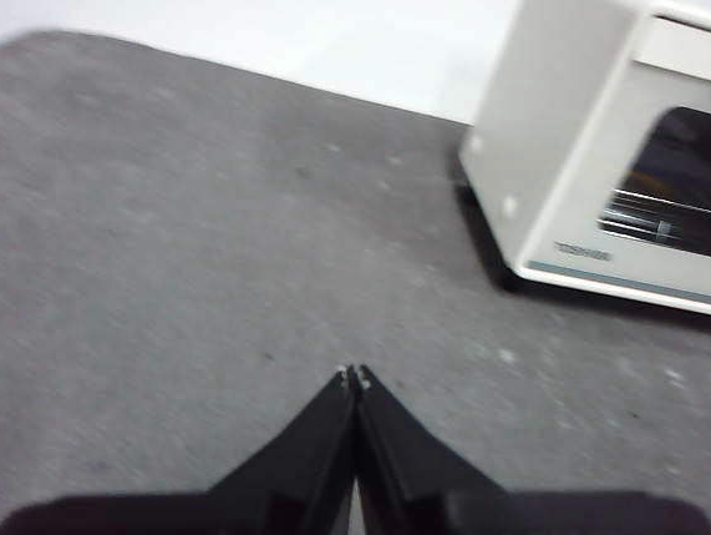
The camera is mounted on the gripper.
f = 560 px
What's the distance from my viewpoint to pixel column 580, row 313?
425 mm
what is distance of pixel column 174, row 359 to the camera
289 mm
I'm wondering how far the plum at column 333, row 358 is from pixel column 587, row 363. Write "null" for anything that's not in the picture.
null
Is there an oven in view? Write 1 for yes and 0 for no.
1
